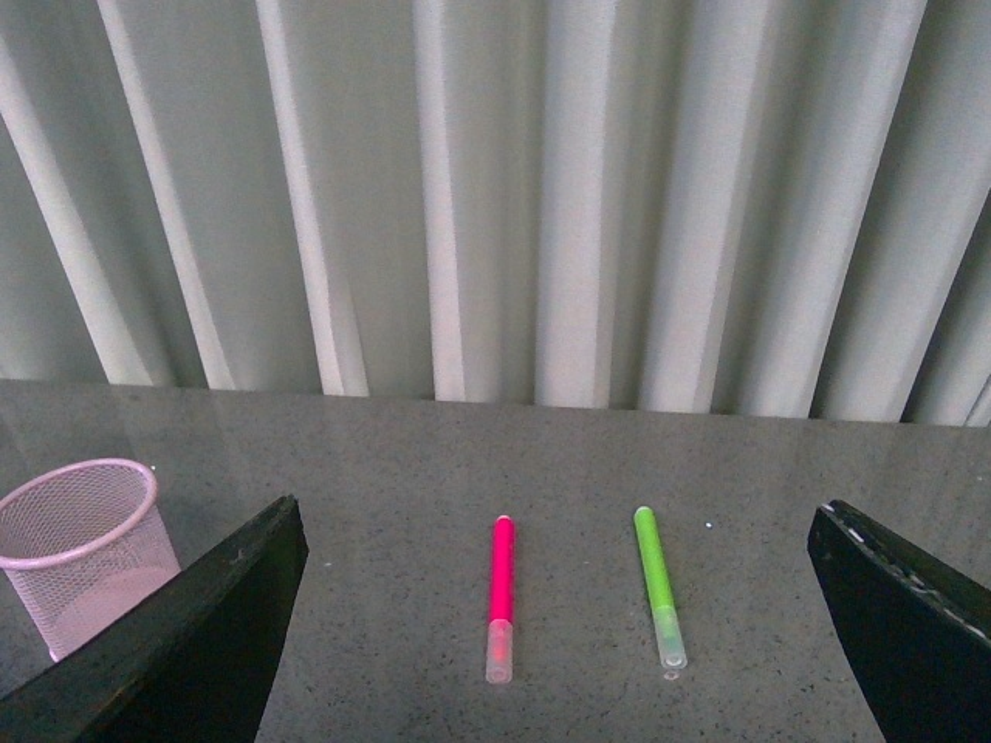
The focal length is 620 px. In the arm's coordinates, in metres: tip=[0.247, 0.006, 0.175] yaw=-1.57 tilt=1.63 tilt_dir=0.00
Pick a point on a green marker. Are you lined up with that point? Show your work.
Green marker: pixel (655, 573)
Going straight down, the gripper lands: below the image
Offset right in the image ≈ 0.096 m
Offset up in the image ≈ 0.244 m
Image right, in the arm's axes = (cos(yaw), sin(yaw)) = (cos(-1.57), sin(-1.57)) = (0.001, -1.000)
Image up, in the arm's axes = (-sin(yaw), cos(yaw)) = (1.000, 0.001)
Move = offset right · image right + offset up · image up = 0.096 · (0.001, -1.000) + 0.244 · (1.000, 0.001) = (0.244, -0.096) m
Target = tip + move = (0.247, 0.006) + (0.244, -0.096) = (0.491, -0.090) m
Distance to move = √(0.244² + (-0.096)²) = 0.262 m
Lined up (within 0.02 m)? 0.262 ≥ 0.02, so no
